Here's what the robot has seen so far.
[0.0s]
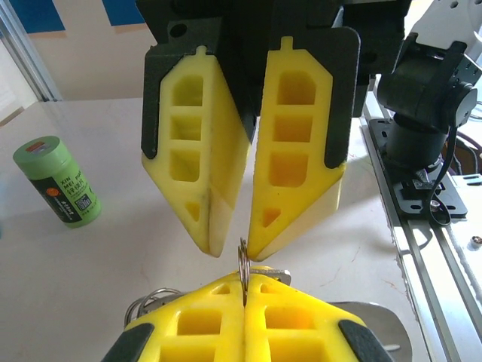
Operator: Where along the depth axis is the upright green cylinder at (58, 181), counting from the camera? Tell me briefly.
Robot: It's about 12.8 inches away.
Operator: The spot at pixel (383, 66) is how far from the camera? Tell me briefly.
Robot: 4.6 inches from the camera.
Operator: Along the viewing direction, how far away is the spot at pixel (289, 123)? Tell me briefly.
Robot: It's roughly 3.5 inches from the lens.
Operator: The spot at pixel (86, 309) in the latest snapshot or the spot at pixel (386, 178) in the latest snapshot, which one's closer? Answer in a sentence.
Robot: The spot at pixel (86, 309) in the latest snapshot is nearer the lens.
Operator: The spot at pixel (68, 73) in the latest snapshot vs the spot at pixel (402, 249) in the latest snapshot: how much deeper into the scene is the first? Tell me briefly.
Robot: About 16.5 inches.
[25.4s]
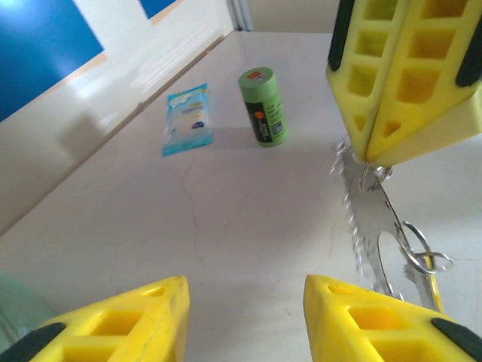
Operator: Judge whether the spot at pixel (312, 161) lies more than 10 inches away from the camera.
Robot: Yes
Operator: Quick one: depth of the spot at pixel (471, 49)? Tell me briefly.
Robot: The depth is 3.1 inches.
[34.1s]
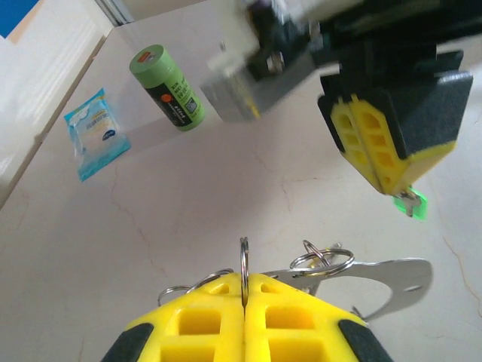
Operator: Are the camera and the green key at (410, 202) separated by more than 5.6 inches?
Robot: Yes
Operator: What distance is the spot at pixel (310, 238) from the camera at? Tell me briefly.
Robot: The depth is 11.0 inches.
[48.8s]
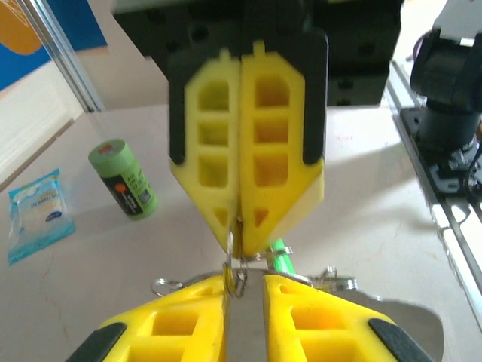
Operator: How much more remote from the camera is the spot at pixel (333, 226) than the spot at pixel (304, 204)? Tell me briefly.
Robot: Depth difference is 10.1 inches.
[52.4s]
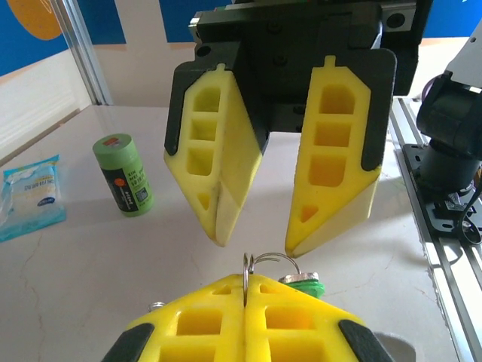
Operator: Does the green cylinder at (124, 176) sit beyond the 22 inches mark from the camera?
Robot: No
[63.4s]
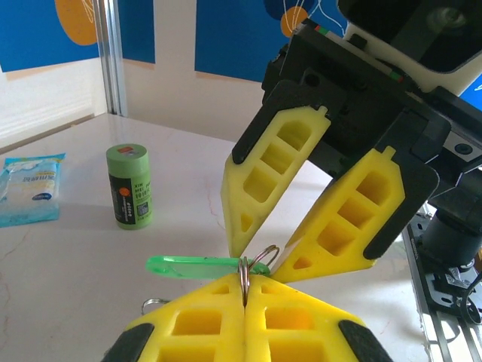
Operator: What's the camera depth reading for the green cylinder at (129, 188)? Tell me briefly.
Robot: Estimated at 14.5 inches.
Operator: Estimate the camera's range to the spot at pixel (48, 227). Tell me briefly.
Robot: Close to 15.4 inches.
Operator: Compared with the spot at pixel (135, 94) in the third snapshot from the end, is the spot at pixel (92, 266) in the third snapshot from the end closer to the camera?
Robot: Yes
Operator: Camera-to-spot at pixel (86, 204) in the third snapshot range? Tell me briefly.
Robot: Close to 16.4 inches.
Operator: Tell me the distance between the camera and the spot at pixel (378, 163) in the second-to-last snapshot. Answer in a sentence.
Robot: The camera is 3.5 inches from the spot at pixel (378, 163) in the second-to-last snapshot.
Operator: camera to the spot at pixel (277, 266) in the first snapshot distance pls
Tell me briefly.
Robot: I'd estimate 11.9 inches.
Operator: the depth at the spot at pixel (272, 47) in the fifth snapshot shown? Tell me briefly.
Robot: Depth: 4.8 inches.
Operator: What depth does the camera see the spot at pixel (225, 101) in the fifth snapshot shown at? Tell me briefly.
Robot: 4.3 inches from the camera.
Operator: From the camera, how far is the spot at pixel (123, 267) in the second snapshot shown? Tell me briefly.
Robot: The depth is 15.1 inches.
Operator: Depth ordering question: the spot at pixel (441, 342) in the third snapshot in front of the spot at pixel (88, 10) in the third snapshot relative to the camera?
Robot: Yes
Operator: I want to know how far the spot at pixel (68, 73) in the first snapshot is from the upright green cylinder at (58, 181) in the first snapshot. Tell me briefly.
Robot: About 20.6 inches apart.
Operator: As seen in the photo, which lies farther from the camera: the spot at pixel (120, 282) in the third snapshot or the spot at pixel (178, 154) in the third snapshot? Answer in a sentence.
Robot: The spot at pixel (178, 154) in the third snapshot is the farther one.
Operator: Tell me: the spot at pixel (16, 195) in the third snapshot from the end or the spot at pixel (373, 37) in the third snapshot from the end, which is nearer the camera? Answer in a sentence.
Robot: The spot at pixel (373, 37) in the third snapshot from the end is closer to the camera.
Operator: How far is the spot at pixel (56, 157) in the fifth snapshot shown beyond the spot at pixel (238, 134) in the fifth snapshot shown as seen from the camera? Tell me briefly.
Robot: Estimated 16.3 inches.
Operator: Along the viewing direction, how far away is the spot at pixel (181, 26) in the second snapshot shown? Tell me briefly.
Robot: Somewhere near 27.8 inches.
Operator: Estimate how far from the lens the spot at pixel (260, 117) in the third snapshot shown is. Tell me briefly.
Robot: Somewhere near 15.1 inches.
